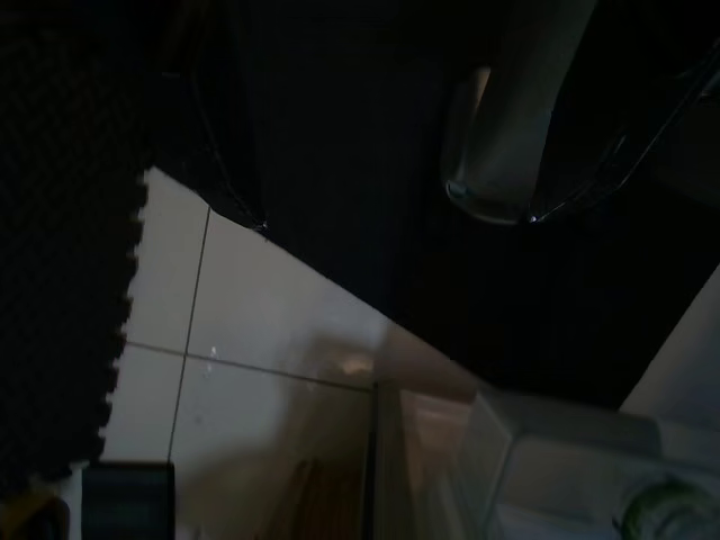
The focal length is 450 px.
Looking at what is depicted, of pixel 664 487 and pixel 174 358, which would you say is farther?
pixel 174 358

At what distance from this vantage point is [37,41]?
489 mm

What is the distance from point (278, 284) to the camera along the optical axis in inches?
25.65

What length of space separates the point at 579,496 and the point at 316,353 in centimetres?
43.7

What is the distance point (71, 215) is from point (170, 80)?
60.1cm

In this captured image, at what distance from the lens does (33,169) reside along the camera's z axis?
1.668ft

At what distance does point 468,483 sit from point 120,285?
558 mm

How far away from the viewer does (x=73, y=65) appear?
52.5cm

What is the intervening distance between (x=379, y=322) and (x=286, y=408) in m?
0.192

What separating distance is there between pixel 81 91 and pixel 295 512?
54.8 cm

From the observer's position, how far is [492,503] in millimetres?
267

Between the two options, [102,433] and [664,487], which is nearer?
[664,487]

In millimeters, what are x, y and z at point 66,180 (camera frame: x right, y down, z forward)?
(-363, -124, 543)

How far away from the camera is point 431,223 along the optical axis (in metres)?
0.637

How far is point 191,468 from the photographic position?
675mm

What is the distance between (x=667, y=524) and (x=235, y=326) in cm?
55.0

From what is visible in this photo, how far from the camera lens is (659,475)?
263 millimetres

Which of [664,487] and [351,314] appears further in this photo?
[351,314]

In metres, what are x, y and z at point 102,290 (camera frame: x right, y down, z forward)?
(-0.361, 0.015, 0.617)

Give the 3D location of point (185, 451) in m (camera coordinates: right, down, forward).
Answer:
(-0.267, 0.262, 0.673)

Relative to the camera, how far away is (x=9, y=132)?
483mm
